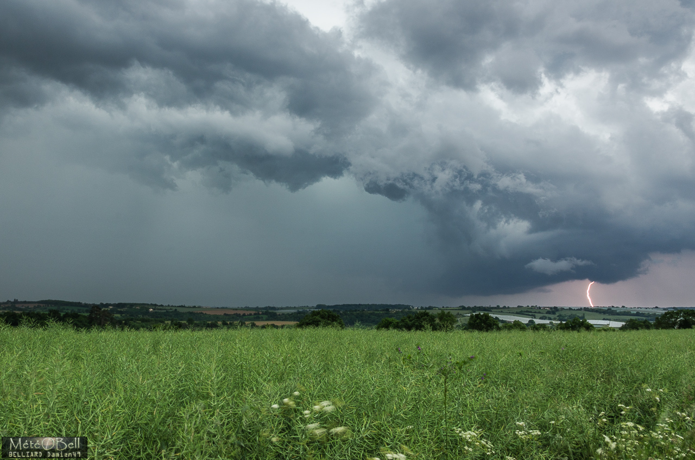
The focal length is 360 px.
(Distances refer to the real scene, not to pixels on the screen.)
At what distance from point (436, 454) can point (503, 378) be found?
350 cm

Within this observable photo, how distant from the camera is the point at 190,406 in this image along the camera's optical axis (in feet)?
10.7

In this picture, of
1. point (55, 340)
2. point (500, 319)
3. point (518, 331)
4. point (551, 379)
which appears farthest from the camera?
point (500, 319)

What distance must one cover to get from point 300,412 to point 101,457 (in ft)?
5.05

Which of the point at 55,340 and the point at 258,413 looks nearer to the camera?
the point at 258,413

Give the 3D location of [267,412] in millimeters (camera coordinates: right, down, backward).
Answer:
(-704, 1616, -3154)

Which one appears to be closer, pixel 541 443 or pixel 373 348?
pixel 541 443

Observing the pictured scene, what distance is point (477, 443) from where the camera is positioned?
3.29 metres

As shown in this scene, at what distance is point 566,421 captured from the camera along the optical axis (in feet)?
13.8

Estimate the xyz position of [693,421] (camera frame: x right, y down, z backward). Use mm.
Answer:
(4497, 2490, -4641)

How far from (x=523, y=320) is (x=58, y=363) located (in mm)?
25243

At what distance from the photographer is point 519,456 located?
12.0 feet

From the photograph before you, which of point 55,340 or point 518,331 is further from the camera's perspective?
point 518,331

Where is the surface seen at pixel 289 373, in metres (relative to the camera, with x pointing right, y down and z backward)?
(-0.74, 1.83, -4.54)

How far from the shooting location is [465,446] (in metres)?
3.27

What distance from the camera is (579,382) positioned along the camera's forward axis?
19.2ft

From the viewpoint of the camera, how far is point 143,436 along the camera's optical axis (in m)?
2.91

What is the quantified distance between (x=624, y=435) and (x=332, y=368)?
357 cm

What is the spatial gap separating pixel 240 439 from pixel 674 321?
137 feet

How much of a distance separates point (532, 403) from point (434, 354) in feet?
9.94

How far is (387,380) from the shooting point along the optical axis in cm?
415

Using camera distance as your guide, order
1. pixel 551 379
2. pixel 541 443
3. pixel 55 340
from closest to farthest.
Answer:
1. pixel 541 443
2. pixel 551 379
3. pixel 55 340

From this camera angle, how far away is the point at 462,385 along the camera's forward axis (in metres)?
4.86
